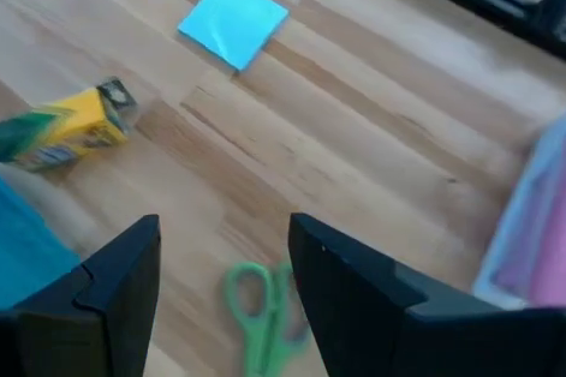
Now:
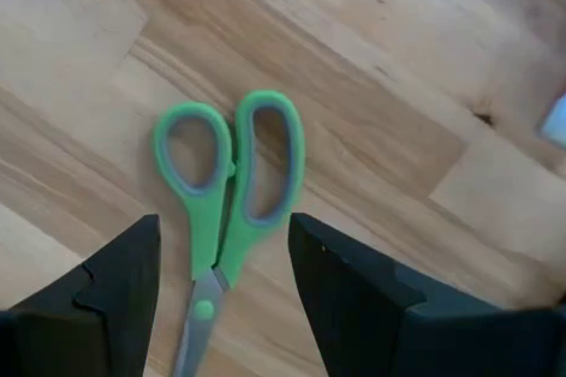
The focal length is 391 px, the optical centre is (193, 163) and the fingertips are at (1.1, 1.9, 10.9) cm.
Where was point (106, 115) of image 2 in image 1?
[197, 267]
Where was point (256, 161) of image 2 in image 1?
[290, 304]
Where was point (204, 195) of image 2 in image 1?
[255, 320]
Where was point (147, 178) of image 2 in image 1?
[220, 308]
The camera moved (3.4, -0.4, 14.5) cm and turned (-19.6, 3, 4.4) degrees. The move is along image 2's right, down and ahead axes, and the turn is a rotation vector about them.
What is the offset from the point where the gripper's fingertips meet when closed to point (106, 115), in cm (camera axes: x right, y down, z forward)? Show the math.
Same point in image 1: (197, 267)
Lens distortion: small
With the camera's turn undone = (197, 267) rotated by (19.6, -3, -4.4) degrees = (179, 131)
Disparity in x = 179 - 106 = 73 px
Pixels from centre = 179 - 193 = -14 px
Depth = (focal length × move right - pixels from centre × move ahead) / disparity = (391 × 3.4 - (-14) × 14.5) / 73 = (1329.4 - (-203)) / 73 = 1532.4 / 73 = 21.0 cm
Right of the camera = (x - centre x) × depth / focal length = (106 - 193) × 21.0 / 391 = -4.7 cm
Down from the camera = (y - centre y) × depth / focal length = (115 - 163) × 21.0 / 391 = -2.6 cm
Offset = (right, down, depth) - fingertips = (-4.7, -2.6, 21.0) - (1.1, 1.9, 10.9) = (-5.8, -4.5, 10.1) cm
Between the fingers? no
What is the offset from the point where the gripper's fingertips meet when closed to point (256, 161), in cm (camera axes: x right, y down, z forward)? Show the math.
Same point in image 1: (290, 304)
Lens distortion: small, but the parallax is too slight for a reliable depth
Estimated depth ≈ 20.4 cm
Right of the camera = (x - centre x) × depth / focal length = (256 - 193) × 20.4 / 391 = 3.3 cm
Down from the camera = (y - centre y) × depth / focal length = (161 - 163) × 20.4 / 391 = -0.1 cm
Offset = (right, down, depth) - fingertips = (3.3, -0.1, 20.4) - (1.1, 1.9, 10.9) = (2.2, -2.0, 9.5) cm
Between the fingers? no
